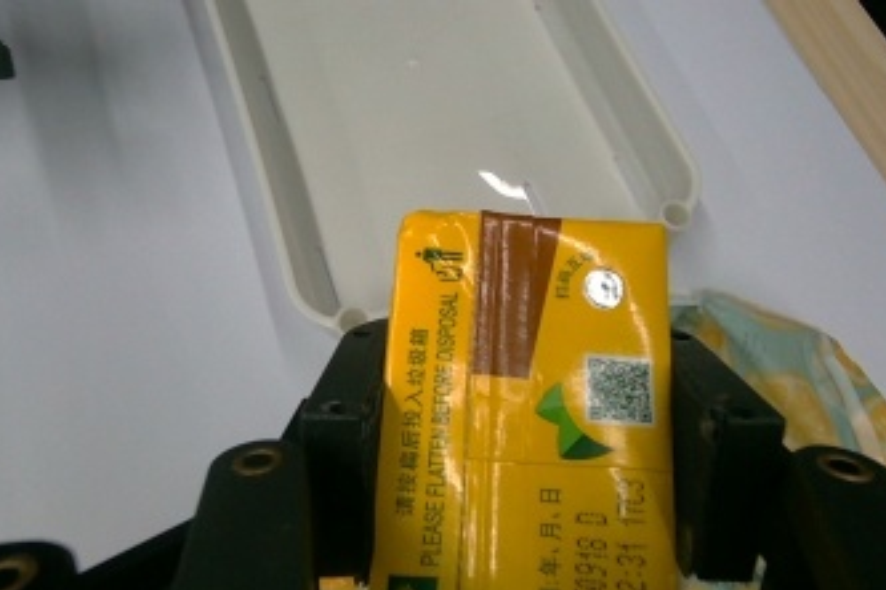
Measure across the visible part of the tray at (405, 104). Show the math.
Physical size: about 21.6 cm
Opposite edges: (238, 174), (627, 56)
Size in the image = sqrt((627 - 238)^2 + (174 - 56)^2) = 407 px
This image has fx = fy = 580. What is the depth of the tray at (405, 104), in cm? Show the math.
Distance from the camera = focal length * physical size / size in the image = 580 * 21.6 / 407 = 30.8 cm
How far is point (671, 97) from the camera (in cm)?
33.8
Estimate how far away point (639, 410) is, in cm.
8.1
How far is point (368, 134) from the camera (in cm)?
32.2
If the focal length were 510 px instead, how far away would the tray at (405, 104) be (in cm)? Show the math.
Distance from the camera = focal length * physical size / size in the image = 510 * 21.6 / 407 = 27.1 cm
